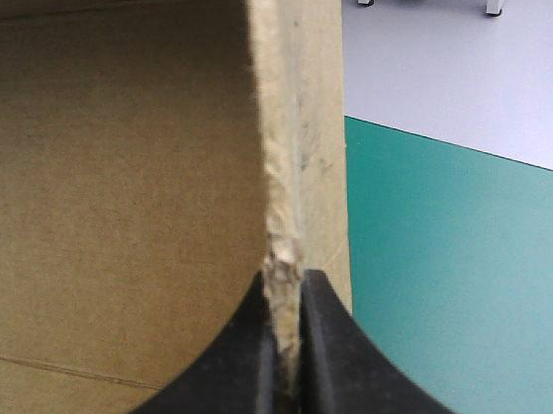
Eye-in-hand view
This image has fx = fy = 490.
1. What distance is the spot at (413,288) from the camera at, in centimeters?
52.0 centimeters
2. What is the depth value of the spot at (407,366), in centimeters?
47.7 centimeters
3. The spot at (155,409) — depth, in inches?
2.6 inches
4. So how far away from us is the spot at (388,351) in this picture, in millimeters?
490 millimeters
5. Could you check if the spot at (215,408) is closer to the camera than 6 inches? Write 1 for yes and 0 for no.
1
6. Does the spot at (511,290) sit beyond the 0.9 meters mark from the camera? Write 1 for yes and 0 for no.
0
